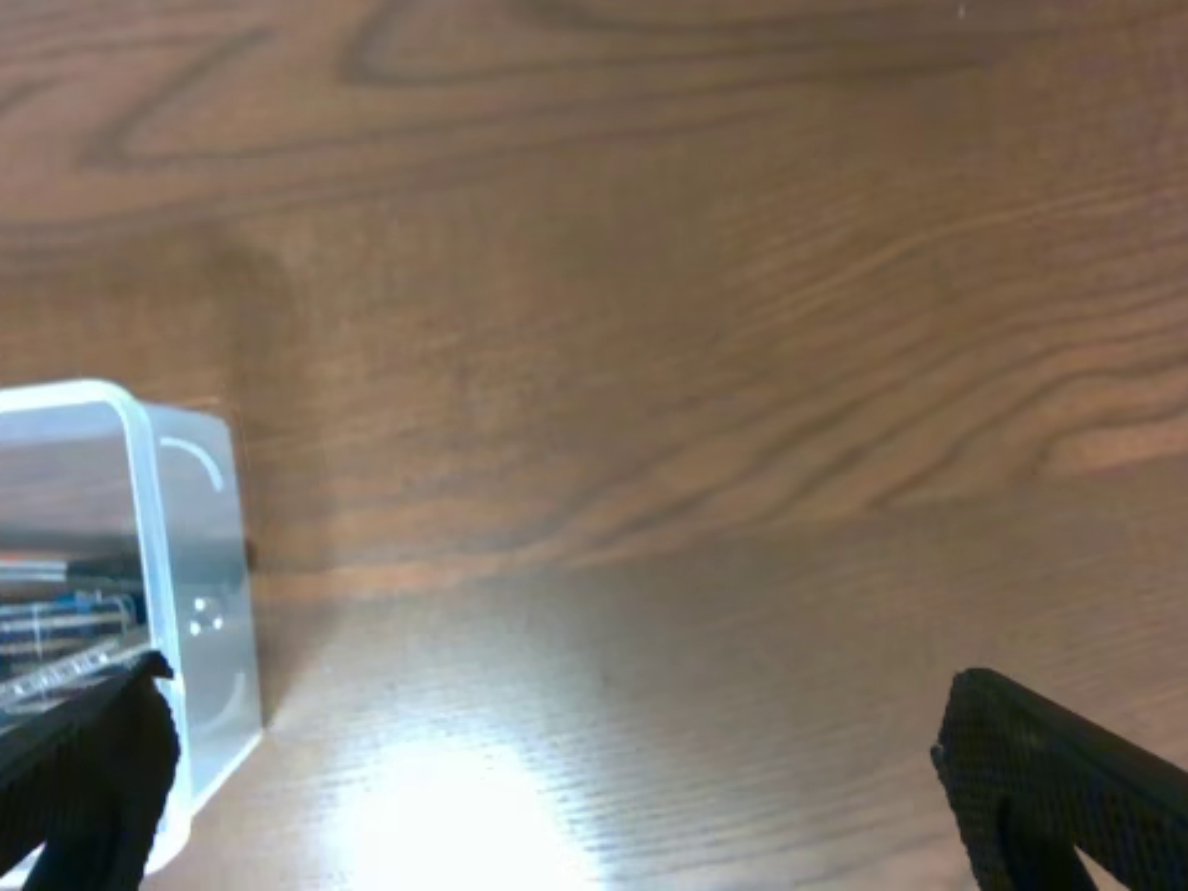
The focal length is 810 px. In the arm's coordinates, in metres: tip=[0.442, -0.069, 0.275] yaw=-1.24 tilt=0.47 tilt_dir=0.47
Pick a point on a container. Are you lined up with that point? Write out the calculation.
Container: at (48, 469)
Where the gripper would land: (596, 536)
Error right in the image ≈ -0.276 m
Error up in the image ≈ 0.030 m
Image right, in the arm's axes = (cos(yaw), sin(yaw)) = (cos(-1.24), sin(-1.24)) = (0.325, -0.946)
Image up, in the arm's axes = (-sin(yaw), cos(yaw)) = (0.946, 0.325)
Move = error right · image right + error up · image up = -0.276 · (0.325, -0.946) + 0.030 · (0.946, 0.325) = (-0.061, 0.271) m
New position = tip + move = (0.442, -0.069) + (-0.061, 0.271) = (0.381, 0.202) m
Length of the move = √((-0.061)² + 0.271²) = 0.278 m
Lined up (within 0.02 m)? 0.278 ≥ 0.02, so no
